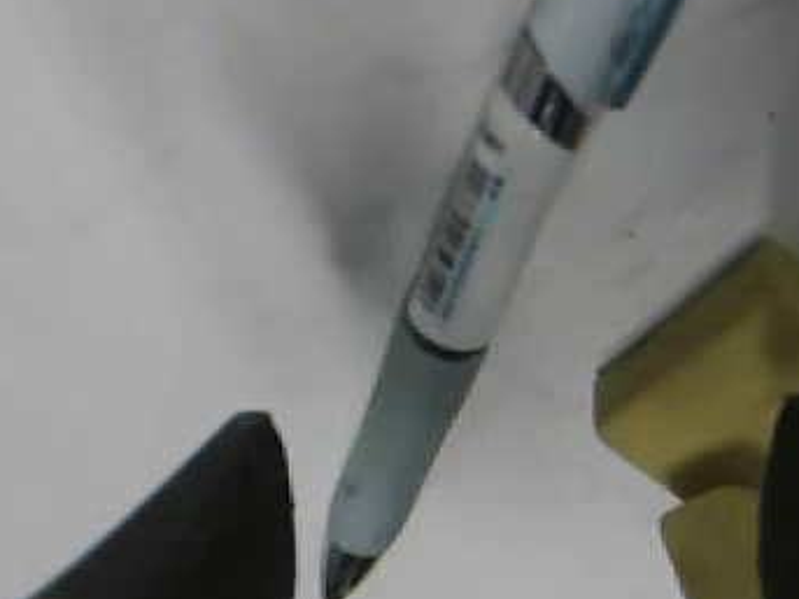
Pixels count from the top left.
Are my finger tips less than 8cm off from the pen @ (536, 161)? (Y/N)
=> Y
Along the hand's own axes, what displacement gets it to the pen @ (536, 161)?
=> right by 0.2cm; up by 2.7cm; forward by 2.9cm
